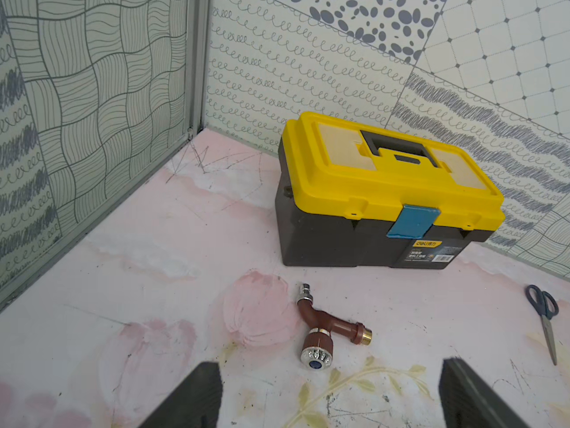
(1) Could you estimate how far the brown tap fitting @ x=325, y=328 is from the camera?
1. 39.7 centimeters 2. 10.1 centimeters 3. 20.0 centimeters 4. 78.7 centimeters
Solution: 1. 39.7 centimeters
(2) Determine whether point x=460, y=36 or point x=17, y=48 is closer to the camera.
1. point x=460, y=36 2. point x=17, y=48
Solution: 2. point x=17, y=48
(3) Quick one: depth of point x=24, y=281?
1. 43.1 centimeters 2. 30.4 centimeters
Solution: 1. 43.1 centimeters
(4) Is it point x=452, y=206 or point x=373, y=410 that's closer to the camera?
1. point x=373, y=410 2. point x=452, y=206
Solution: 1. point x=373, y=410
